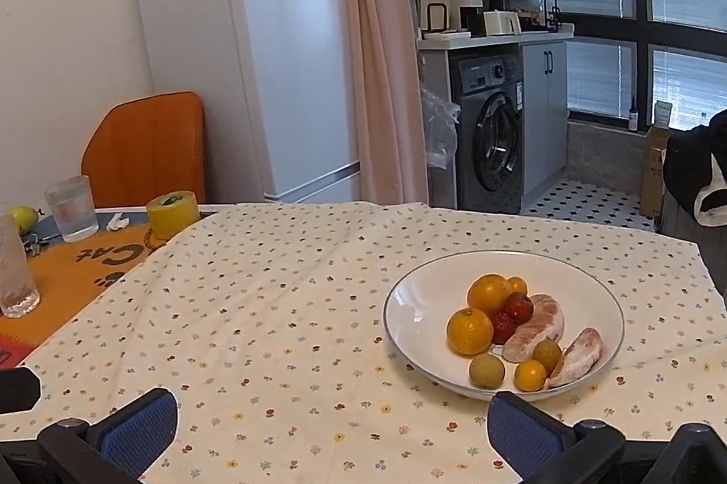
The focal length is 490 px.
width across the large orange @ (469, 328) (millimetres): 39
the yellow tape roll @ (173, 210) → the large orange @ (469, 328) length (millimetres): 495
greater camera distance (the white plate @ (422, 301), the large orange @ (469, 328)): white plate
